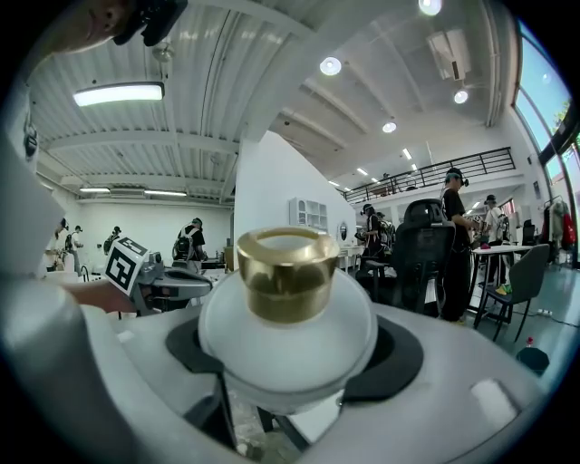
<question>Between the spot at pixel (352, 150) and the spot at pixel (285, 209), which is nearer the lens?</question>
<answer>Should be the spot at pixel (285, 209).</answer>
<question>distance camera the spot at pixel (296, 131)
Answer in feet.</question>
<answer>15.8ft or so.</answer>
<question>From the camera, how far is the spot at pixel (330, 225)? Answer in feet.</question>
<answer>Close to 11.2ft.</answer>
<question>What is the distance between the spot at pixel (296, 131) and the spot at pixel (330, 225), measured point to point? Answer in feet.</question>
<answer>Somewhere around 13.8ft.</answer>
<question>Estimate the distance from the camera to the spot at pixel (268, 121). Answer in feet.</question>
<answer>Close to 4.1ft.</answer>
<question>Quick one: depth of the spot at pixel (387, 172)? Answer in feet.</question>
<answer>Around 17.1ft.</answer>
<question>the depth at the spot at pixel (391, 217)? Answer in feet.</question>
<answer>Roughly 14.7ft from the viewpoint.</answer>
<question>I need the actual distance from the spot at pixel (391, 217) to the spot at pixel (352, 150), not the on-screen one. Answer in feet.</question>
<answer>I get 11.3ft.</answer>
